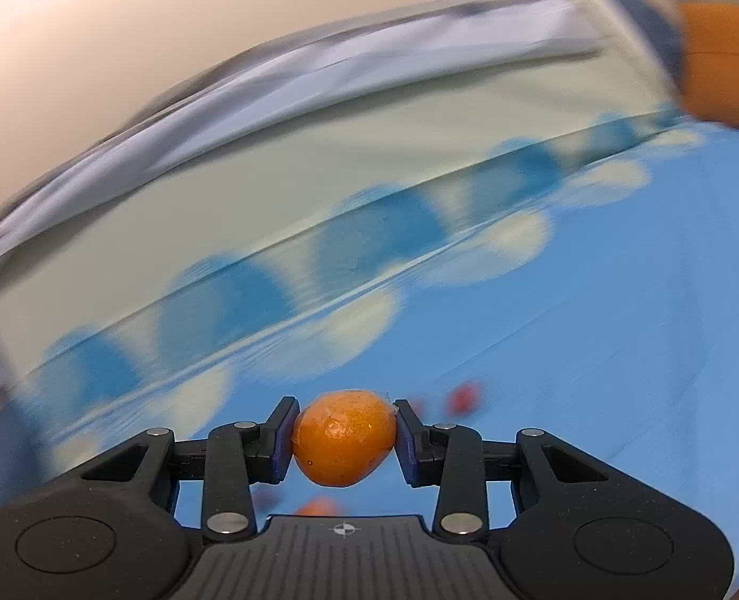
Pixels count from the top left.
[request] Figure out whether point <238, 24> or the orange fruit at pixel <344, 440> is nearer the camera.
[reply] the orange fruit at pixel <344, 440>
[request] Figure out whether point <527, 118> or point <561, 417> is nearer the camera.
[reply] point <561, 417>
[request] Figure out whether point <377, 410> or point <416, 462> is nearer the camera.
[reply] point <416, 462>
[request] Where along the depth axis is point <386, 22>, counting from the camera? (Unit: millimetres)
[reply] 595 millimetres
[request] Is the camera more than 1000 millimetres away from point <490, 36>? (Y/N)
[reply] N
